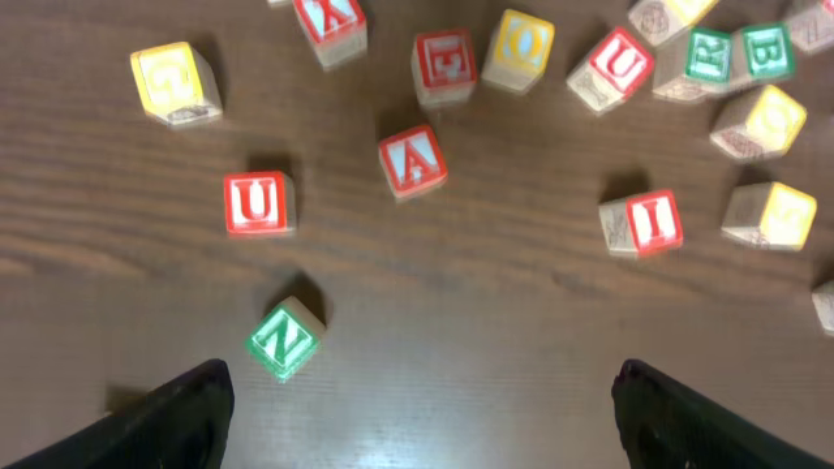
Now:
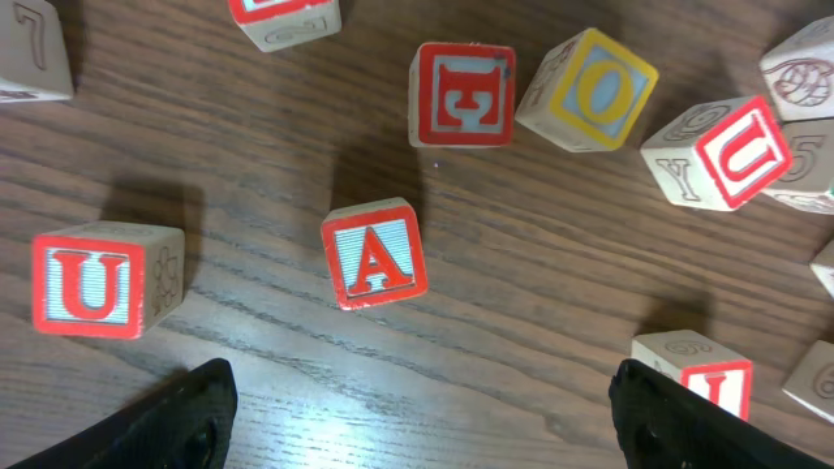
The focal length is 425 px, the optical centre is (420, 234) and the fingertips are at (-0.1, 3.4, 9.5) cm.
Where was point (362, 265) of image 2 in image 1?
[406, 163]
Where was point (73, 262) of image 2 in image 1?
[245, 187]
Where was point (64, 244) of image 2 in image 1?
[239, 177]
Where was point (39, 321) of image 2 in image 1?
[230, 225]
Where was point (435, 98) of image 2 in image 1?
[429, 62]
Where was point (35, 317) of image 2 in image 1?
[227, 223]
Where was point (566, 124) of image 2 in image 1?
[507, 65]
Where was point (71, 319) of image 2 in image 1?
[246, 222]
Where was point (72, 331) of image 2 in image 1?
[248, 229]
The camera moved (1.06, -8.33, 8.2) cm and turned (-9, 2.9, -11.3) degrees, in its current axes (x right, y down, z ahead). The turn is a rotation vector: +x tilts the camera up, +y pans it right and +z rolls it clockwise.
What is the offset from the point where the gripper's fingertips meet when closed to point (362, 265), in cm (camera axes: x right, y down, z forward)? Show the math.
Match in image 1: (406, 163)
Lens distortion: small
Corrected for the turn = (406, 163) rotated by (9, -2.9, 11.3) degrees = (405, 88)
Shift in y = 88 - 265 = -177 px
Pixels from centre = 88 - 234 = -146 px
Depth = (focal length · move down - pixels from centre · move ahead) / shift = (425 · (-8.33) - (-146) · 8.2) / (-177) = (-3540.25 - (-1197.2)) / (-177) = -2343.05 / (-177) = 13.2 cm
Right of the camera = (x - centre x) · depth / focal length = (362 - 420) · 13.2 / 425 = -1.8 cm
Down from the camera = (y - centre y) · depth / focal length = (265 - 234) · 13.2 / 425 = 1.0 cm
From the fingertips = (right, down, depth) - fingertips = (-1.8, 1.0, 13.2) - (-0.1, 3.4, 9.5) = (-1.7, -2.4, 3.7) cm
Between the fingers? no
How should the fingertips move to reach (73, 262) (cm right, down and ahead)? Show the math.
Match in image 1: (245, 187)
Lens distortion: small
Corrected for the turn = (245, 187) rotated by (9, -2.9, 11.3) degrees = (233, 78)
Shift in y = 78 - 262 = -184 px
Pixels from centre = 78 - 234 = -156 px
Depth = (focal length · move down - pixels from centre · move ahead) / shift = (425 · (-8.33) - (-156) · 8.2) / (-184) = (-3540.25 - (-1279.2)) / (-184) = -2261.05 / (-184) = 12.3 cm
Right of the camera ≈ -10.2 cm
Down from the camera ≈ 0.8 cm
From the fingertips = (right, down, depth) - fingertips = (-10.2, 0.8, 12.3) - (-0.1, 3.4, 9.5) = (-10.1, -2.6, 2.8) cm
Between the fingers? no
